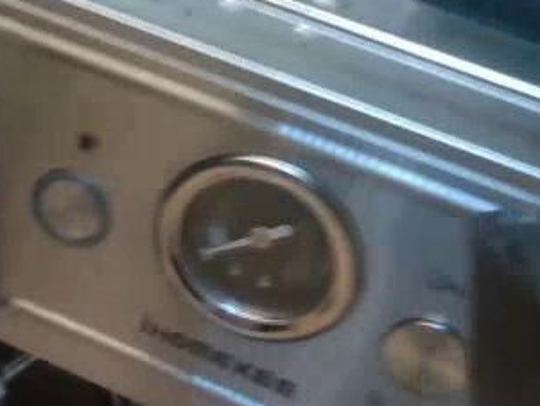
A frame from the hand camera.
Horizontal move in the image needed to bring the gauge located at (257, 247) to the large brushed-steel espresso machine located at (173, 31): left.
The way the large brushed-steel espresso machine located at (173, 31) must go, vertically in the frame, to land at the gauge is down.
